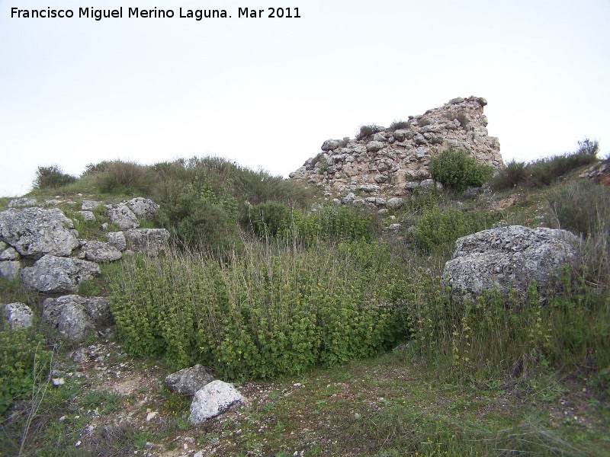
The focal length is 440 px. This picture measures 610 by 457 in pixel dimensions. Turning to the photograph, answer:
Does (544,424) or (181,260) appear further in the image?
(181,260)

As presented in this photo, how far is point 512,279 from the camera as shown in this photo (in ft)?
16.0

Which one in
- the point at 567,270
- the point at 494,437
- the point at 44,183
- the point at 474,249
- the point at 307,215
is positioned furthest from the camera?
the point at 44,183

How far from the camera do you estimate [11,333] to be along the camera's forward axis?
210 inches

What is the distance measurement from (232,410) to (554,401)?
2851 mm

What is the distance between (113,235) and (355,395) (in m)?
5.67

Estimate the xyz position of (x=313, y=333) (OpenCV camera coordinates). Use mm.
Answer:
(97, 1159, 4883)

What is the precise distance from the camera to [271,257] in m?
6.71

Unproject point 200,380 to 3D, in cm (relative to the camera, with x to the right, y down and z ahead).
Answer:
(-113, 163, 474)

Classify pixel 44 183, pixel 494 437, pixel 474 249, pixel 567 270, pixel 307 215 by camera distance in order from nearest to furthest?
pixel 494 437
pixel 567 270
pixel 474 249
pixel 307 215
pixel 44 183

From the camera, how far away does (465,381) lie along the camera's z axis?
4.21 meters

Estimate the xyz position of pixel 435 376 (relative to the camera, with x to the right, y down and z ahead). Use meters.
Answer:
(1.30, 1.48, 4.40)

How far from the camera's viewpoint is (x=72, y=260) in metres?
6.97

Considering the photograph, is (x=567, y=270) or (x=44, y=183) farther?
(x=44, y=183)

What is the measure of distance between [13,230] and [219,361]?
15.5 feet

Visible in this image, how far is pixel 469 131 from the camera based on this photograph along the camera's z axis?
51.1 ft

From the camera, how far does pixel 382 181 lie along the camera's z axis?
13562mm

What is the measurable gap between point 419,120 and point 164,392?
13.8 metres

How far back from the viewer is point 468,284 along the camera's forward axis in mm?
5090

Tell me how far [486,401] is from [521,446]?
2.09 feet

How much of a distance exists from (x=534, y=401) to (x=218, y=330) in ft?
10.8

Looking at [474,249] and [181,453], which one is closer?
[181,453]

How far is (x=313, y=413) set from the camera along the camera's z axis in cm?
408
